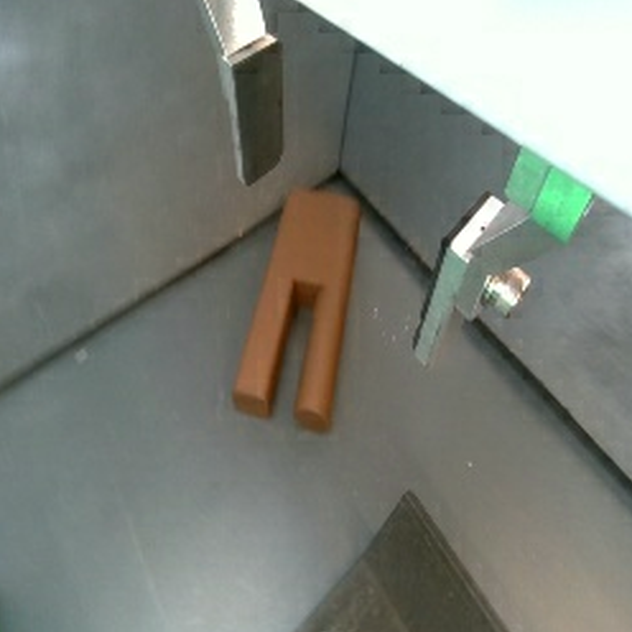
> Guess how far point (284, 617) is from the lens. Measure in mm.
211 mm
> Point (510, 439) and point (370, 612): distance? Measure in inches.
4.9 in
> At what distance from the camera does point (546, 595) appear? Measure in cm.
21.7 cm
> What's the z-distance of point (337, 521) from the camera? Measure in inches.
9.2 in
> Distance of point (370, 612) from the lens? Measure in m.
0.206 m
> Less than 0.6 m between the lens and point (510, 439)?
yes
